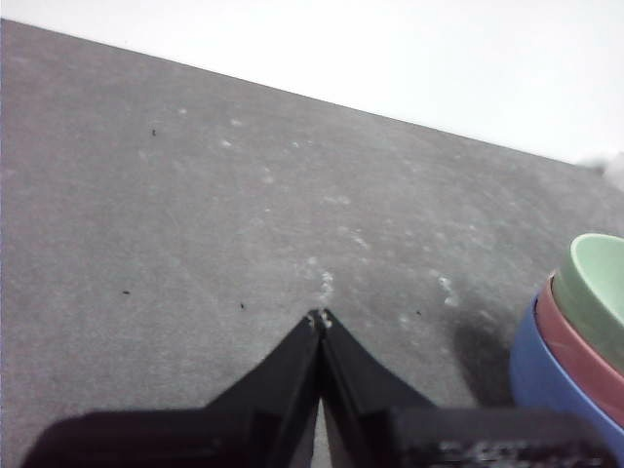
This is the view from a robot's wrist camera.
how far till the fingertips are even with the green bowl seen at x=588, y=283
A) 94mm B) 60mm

A)

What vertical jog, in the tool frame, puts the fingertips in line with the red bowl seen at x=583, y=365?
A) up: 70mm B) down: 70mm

B)

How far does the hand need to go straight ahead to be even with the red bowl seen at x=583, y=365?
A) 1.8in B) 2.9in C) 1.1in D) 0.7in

B)

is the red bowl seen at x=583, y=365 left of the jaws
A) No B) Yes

A)

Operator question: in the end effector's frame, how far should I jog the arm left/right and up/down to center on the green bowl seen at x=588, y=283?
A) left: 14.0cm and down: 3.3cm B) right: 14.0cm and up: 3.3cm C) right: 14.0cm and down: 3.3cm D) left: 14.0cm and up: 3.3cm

C)

